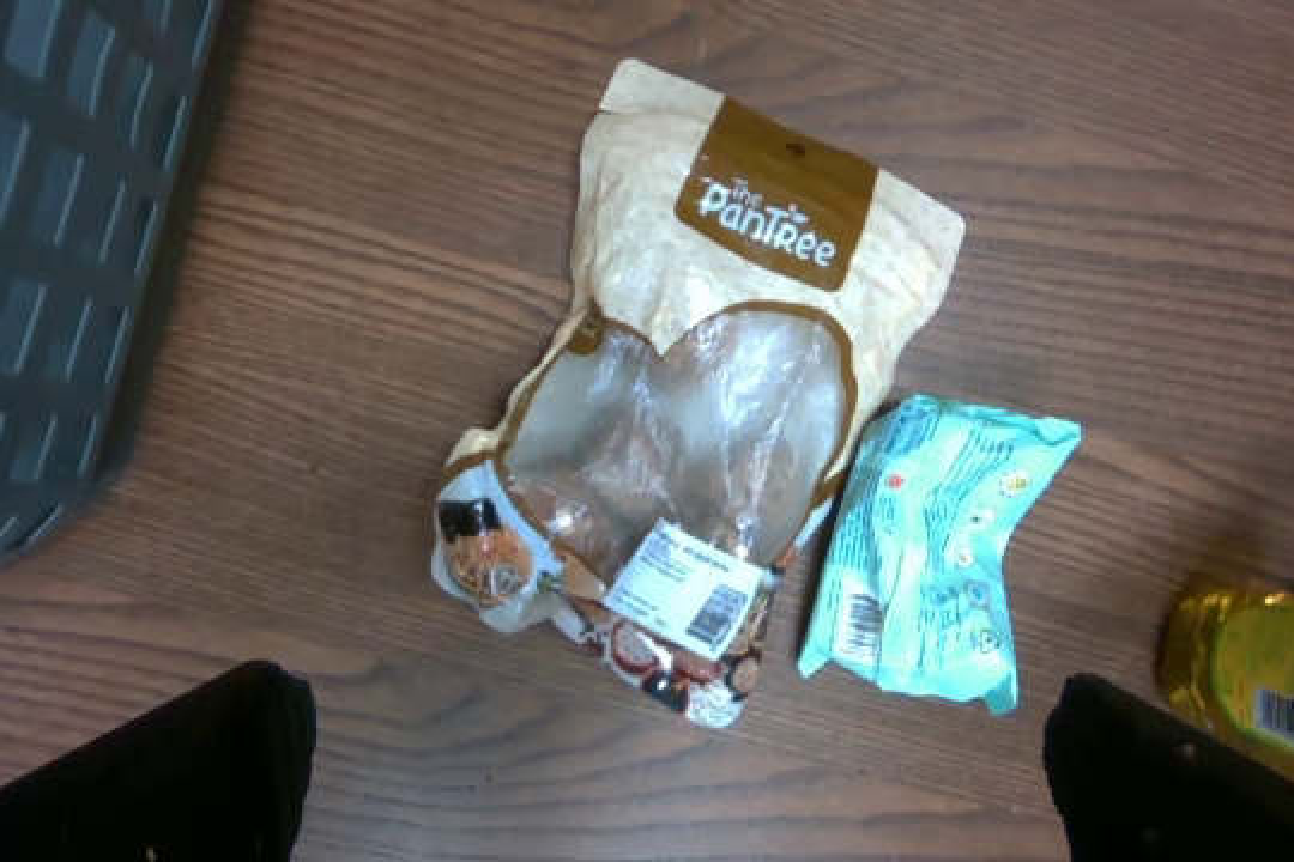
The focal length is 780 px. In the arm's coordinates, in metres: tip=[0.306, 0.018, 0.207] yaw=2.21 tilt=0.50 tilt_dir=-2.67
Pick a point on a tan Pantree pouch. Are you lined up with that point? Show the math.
Tan Pantree pouch: at (631, 504)
Where the gripper would land: (621, 547)
Gap right in the picture ≈ 0.004 m
Gap up in the picture ≈ 0.015 m
Picture right, in the arm's axes = (cos(yaw), sin(yaw)) = (cos(2.21), sin(2.21)) = (-0.597, 0.803)
Picture up, in the arm's axes = (-sin(yaw), cos(yaw)) = (-0.803, -0.597)
Move = gap right * picture right + gap up * picture up = 0.004 * (-0.597, 0.803) + 0.015 * (-0.803, -0.597) = (-0.014, -0.006) m
New position = tip + move = (0.306, 0.018) + (-0.014, -0.006) = (0.292, 0.012) m
Length of the move = sqrt((-0.014)^2 + (-0.006)^2) = 0.015 m
Lined up (within 0.02 m)? 0.015 < 0.02, so yes
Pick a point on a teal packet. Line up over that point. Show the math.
Teal packet: at (962, 463)
Where the gripper would land: (621, 547)
Gap right in the picture ≈ 0.125 m
Gap up in the picture ≈ 0.031 m
Picture right, in the arm's axes = (cos(yaw), sin(yaw)) = (cos(2.21), sin(2.21)) = (-0.597, 0.803)
Picture up, in the arm's axes = (-sin(yaw), cos(yaw)) = (-0.803, -0.597)
Move = gap right * picture right + gap up * picture up = 0.125 * (-0.597, 0.803) + 0.031 * (-0.803, -0.597) = (-0.100, 0.082) m
New position = tip + move = (0.306, 0.018) + (-0.100, 0.082) = (0.206, 0.100) m
Length of the move = sqrt((-0.100)^2 + 0.082^2) = 0.129 m
Lined up already (within 0.02 m)? 0.129 >= 0.02, so no
